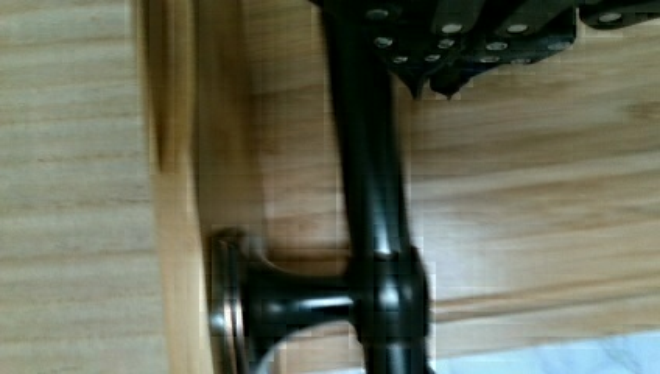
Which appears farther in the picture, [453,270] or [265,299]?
[453,270]

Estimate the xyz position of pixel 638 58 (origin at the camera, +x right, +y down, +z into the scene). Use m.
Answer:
(0.137, -0.056, 0.218)

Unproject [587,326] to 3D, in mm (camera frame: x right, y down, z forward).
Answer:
(111, 64, 213)

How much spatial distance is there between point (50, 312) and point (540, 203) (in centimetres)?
23.3

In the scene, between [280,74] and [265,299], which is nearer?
[265,299]

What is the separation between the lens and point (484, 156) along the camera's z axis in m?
0.220

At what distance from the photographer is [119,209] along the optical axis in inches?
8.92

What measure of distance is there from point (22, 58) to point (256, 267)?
17.1cm

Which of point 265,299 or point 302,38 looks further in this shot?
point 302,38

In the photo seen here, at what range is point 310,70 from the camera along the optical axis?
8.98 inches

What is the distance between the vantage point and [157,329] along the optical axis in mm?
222

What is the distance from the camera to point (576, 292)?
214 millimetres

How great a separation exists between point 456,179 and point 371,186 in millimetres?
75

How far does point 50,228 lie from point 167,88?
0.131m

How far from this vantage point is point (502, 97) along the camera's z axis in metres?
0.221

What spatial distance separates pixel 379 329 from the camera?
0.153m

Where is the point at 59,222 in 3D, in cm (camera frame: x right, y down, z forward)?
(-13.1, 1.9, 22.8)

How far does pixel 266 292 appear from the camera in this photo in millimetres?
151

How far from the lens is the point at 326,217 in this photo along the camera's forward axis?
0.733ft

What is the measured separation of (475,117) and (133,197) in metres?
0.164

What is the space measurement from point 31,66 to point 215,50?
0.117 metres
